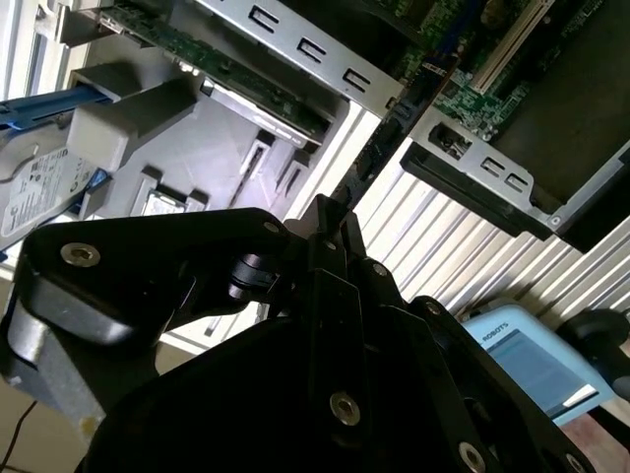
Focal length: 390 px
> How far does the camera sit from pixel [59, 304]? Tell me briefly.
The depth is 2.6 in.
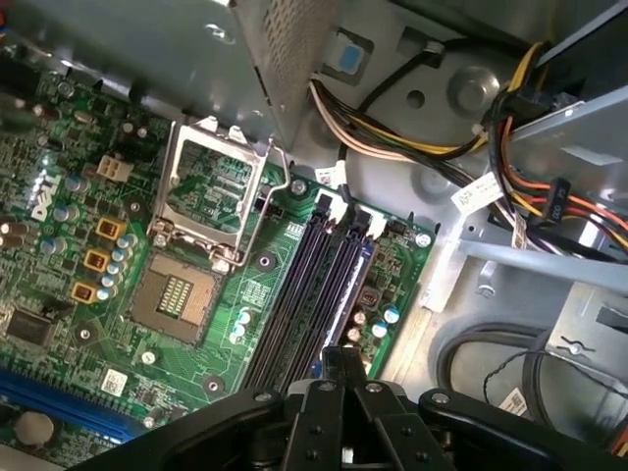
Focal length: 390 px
> How far does the camera sit from pixel [441, 379]? Tell me briefly.
The depth is 8.8 in.
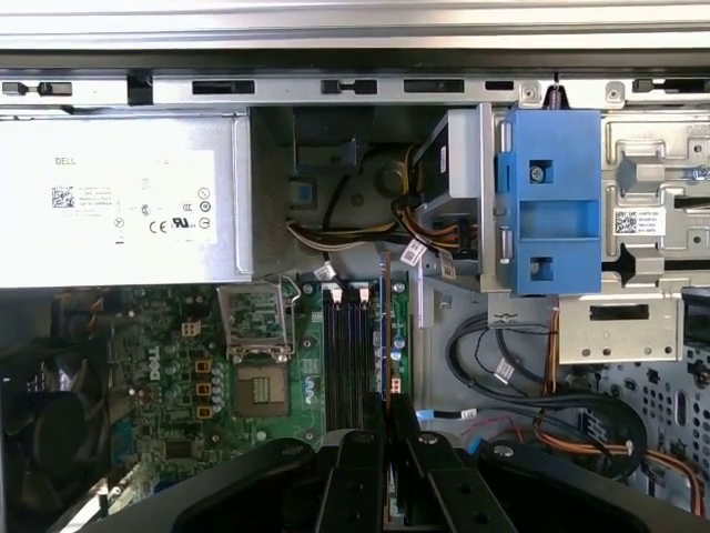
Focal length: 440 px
> How far does the camera sit from pixel [645, 281]? Tell me briefly.
The depth is 8.1 in.
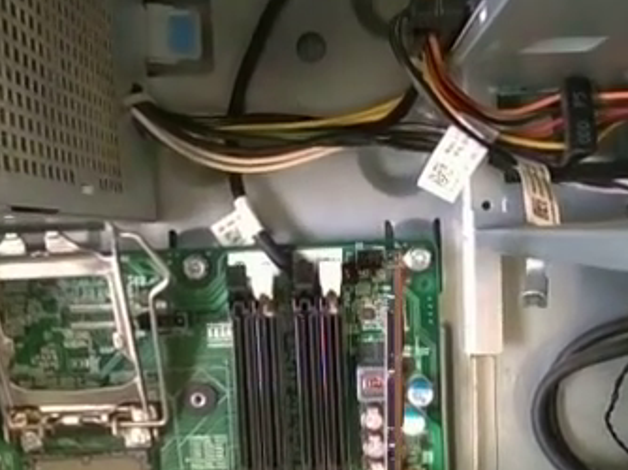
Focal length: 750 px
> How far does the camera sit from pixel [581, 76]? Tell me briefly.
The depth is 8.6 in.
